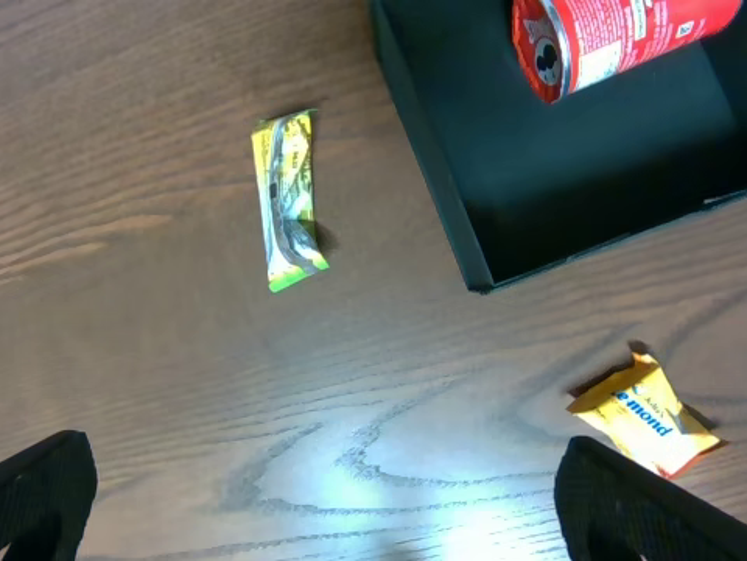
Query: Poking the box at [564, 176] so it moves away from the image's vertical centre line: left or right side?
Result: Left
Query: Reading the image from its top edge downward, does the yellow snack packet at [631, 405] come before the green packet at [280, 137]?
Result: No
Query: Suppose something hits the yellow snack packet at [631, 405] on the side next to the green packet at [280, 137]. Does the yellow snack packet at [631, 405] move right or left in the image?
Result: Right
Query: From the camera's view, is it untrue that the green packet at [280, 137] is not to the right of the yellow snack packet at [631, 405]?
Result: No
